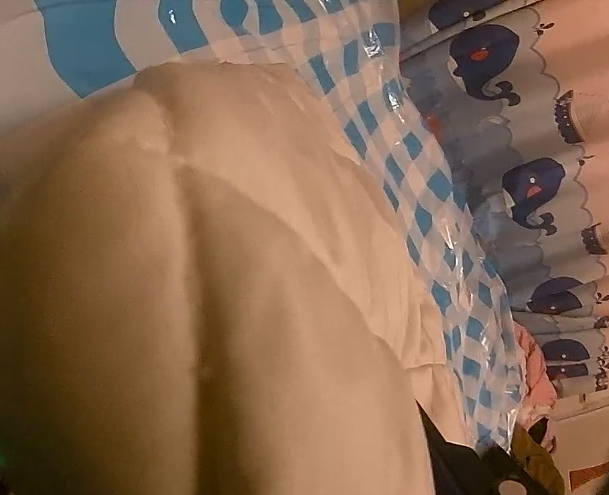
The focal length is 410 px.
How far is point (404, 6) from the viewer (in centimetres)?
90.4

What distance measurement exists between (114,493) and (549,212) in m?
1.291

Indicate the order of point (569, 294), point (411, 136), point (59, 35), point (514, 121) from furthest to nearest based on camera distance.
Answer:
point (569, 294), point (514, 121), point (411, 136), point (59, 35)

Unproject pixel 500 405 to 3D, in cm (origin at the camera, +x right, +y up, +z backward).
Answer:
(50.8, -37.5, -91.6)

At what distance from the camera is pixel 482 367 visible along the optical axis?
81.3cm

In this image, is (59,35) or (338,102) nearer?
(59,35)

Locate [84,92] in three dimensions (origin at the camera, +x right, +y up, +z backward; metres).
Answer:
(-0.067, 0.051, -0.113)

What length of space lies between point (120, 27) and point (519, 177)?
1143mm

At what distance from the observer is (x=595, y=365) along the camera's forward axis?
1407 mm

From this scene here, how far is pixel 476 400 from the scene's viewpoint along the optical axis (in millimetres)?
739

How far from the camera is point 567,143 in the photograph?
972 millimetres

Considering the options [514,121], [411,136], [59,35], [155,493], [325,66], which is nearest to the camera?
[155,493]

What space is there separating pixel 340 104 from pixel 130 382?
0.558m

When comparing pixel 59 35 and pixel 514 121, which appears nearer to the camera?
pixel 59 35

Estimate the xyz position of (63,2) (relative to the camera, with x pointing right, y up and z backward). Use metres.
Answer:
(-0.075, 0.085, -0.104)

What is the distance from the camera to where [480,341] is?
84.6 cm

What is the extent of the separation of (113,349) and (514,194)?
1208 millimetres

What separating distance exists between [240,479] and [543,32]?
1169 mm

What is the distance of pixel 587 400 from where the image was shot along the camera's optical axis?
153.9 cm

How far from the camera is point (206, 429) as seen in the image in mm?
61

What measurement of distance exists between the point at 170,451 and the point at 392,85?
0.772m

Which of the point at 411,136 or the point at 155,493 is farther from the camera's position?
the point at 411,136

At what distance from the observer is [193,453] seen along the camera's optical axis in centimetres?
5.9
